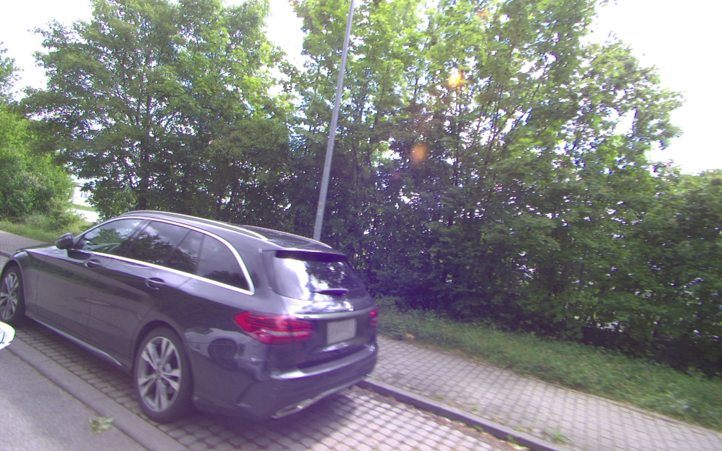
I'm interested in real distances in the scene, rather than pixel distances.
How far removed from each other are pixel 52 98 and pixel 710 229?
15119 millimetres

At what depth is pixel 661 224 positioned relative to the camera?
593cm

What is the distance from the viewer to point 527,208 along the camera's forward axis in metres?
6.99

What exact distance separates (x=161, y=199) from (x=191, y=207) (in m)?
0.99

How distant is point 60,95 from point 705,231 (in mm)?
14536

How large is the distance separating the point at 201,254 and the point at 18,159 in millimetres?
17884

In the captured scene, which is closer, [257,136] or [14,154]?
[257,136]

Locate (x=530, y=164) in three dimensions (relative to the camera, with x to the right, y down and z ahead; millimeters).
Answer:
(2861, -1178, 6347)

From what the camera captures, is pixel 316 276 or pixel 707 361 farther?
pixel 707 361

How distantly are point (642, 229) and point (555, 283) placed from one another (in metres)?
2.07

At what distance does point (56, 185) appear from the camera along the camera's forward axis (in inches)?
623

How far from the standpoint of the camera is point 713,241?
6.26m

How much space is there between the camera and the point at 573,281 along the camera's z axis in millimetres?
6698

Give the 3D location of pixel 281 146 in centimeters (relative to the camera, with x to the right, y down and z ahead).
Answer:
(-182, -193, 829)

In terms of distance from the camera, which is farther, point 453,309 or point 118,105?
point 118,105

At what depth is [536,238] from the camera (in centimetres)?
605

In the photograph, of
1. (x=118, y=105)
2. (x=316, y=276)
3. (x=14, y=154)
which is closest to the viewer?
(x=316, y=276)

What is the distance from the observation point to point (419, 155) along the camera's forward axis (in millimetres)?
8272

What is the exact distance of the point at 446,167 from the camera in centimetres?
850

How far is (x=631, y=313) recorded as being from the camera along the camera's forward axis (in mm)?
5898

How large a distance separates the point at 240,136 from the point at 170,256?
690cm

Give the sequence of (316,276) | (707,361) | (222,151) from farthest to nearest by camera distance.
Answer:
(222,151) → (707,361) → (316,276)

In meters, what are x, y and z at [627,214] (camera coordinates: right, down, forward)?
(4.43, -0.34, 6.21)
